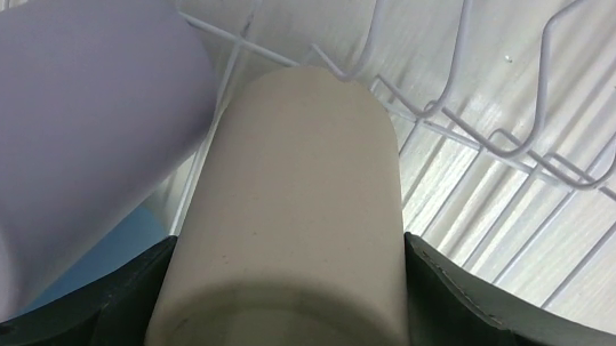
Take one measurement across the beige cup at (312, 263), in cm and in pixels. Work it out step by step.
True size ~ 5.9 cm
Edges: (168, 272), (403, 258)
Apparent size = sqrt((403 - 168)**2 + (272 - 258)**2) = 235 px
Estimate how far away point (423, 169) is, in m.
0.23
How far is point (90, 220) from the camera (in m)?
0.11
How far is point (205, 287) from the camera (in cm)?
9.4
